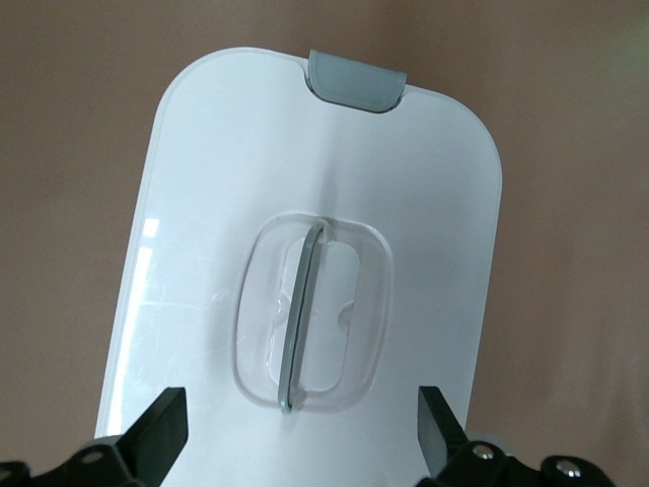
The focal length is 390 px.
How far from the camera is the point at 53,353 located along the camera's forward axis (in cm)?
35.7

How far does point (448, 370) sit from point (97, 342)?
312 millimetres

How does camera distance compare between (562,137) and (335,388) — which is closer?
(335,388)

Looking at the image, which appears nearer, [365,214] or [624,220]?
[365,214]

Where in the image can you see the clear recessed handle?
[305,308]

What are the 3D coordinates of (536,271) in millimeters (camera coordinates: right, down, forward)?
(241, 27, 451)

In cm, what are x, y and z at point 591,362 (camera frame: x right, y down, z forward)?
(31.6, 13.8, 46.7)

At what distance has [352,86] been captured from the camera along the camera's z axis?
261 mm

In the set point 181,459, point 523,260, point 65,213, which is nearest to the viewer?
point 181,459

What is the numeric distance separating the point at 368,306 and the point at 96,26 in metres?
0.360

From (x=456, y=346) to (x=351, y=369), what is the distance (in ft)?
0.252

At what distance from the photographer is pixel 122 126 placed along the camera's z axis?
1.206 feet

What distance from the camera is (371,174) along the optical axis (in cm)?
26.7

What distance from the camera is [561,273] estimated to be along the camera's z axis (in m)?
0.457

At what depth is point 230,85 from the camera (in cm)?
25.0

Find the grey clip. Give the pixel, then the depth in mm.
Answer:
(357, 80), 261 mm

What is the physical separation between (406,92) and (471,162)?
0.220 ft

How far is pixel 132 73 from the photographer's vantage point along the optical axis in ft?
1.211

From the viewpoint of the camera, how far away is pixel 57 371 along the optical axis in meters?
0.357
